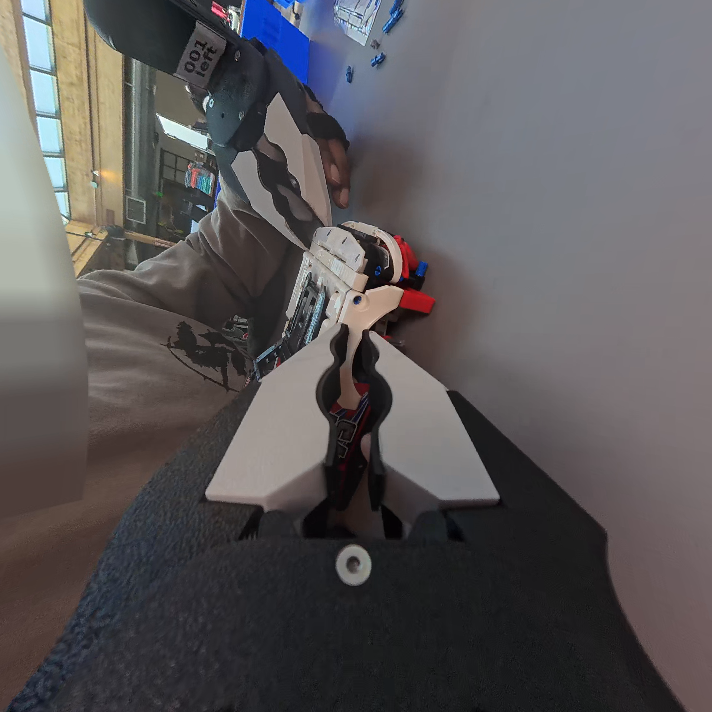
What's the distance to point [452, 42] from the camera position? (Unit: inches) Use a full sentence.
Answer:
Along the camera's viewing axis, point [452, 42] is 7.0 in out.
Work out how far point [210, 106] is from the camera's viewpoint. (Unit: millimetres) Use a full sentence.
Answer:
The estimated depth of point [210, 106] from the camera is 247 mm.
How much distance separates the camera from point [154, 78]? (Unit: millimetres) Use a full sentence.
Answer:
Looking through the camera, point [154, 78] is about 4727 mm away.
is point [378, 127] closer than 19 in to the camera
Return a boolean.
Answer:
True
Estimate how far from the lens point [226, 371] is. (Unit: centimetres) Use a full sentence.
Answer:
The camera sees point [226, 371] at a depth of 37.2 cm.
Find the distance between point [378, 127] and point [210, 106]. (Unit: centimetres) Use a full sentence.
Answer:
In the real scene, point [378, 127] and point [210, 106] are separated by 14.0 cm, point to point.
